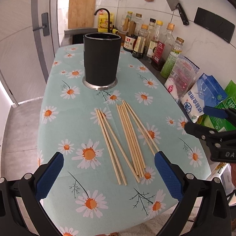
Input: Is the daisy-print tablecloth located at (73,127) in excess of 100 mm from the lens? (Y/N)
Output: Y
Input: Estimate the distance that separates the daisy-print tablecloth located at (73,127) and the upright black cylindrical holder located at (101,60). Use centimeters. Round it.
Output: 19 cm
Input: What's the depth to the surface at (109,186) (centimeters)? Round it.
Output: 19 cm
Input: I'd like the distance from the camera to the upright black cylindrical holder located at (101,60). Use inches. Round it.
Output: 11 in
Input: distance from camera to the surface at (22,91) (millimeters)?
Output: 1114 mm
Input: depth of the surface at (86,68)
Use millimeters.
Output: 304 mm
